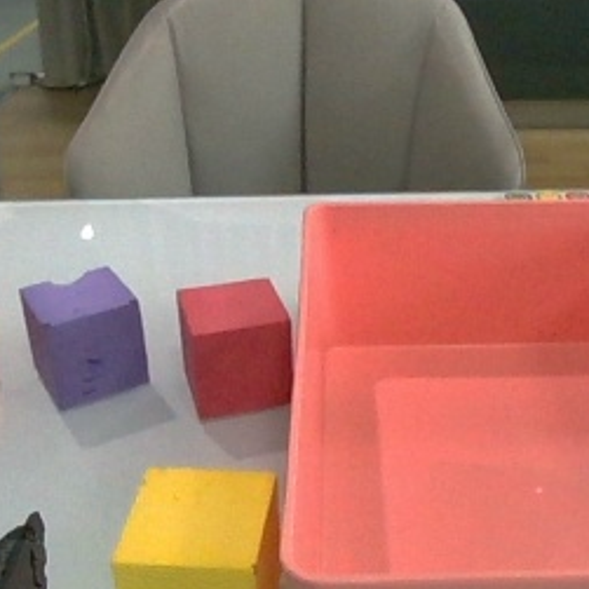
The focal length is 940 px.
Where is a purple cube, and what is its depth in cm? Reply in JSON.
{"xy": [85, 327], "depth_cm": 56.1}
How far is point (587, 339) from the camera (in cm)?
63.2
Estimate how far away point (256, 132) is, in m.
1.086
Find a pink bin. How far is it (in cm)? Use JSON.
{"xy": [580, 444], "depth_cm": 53.7}
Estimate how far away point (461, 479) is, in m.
0.516
